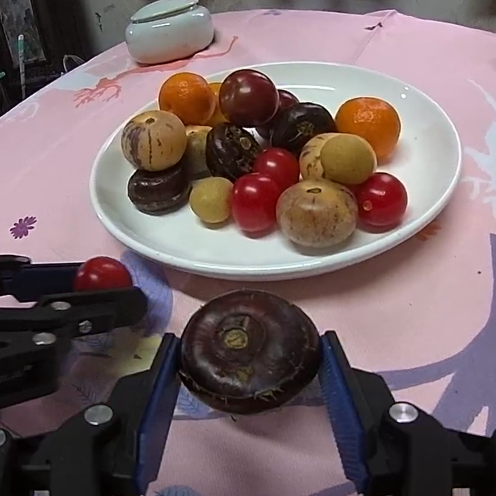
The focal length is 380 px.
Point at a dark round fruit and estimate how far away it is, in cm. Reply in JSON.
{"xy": [249, 346], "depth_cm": 10.8}
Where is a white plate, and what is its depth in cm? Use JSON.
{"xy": [426, 160], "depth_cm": 23.0}
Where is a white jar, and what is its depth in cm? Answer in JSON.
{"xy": [167, 30], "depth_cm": 46.5}
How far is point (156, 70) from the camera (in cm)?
47.3
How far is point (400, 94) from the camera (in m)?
0.273
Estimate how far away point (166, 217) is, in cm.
23.9
